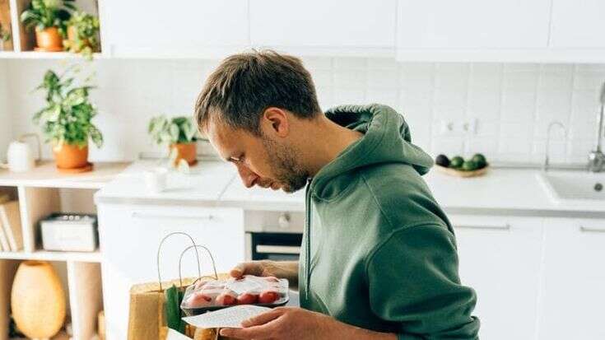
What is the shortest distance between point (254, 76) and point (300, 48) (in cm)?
140

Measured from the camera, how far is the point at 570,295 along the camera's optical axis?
8.50 feet

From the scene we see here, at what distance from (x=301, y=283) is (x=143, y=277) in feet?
4.73

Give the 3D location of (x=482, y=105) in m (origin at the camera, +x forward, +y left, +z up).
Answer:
(3.04, -0.80, 0.28)

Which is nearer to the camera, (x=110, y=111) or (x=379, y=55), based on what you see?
(x=379, y=55)

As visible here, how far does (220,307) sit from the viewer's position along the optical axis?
1375 mm

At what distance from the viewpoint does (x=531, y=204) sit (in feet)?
8.36

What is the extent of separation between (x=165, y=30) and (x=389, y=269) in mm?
1905

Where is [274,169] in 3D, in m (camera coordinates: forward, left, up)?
(1.41, 0.06, 0.00)

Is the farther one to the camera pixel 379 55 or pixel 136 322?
pixel 379 55

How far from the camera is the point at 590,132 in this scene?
3.02m

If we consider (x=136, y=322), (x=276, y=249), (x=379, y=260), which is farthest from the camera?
(x=276, y=249)

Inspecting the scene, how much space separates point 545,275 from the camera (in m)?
2.59

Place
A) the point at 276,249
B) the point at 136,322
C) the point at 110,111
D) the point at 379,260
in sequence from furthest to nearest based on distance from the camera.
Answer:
the point at 110,111, the point at 276,249, the point at 136,322, the point at 379,260

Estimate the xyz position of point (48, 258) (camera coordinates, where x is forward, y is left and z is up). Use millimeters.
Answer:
(3008, 1115, -386)

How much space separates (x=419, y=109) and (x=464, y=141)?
249 millimetres

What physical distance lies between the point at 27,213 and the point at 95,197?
0.46 metres

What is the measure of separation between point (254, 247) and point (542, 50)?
1.35 m

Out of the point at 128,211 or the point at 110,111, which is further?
the point at 110,111

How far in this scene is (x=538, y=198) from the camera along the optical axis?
2.62 m

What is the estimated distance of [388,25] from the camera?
2676 mm

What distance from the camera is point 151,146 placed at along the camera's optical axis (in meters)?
3.25

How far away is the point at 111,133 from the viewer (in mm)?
3238
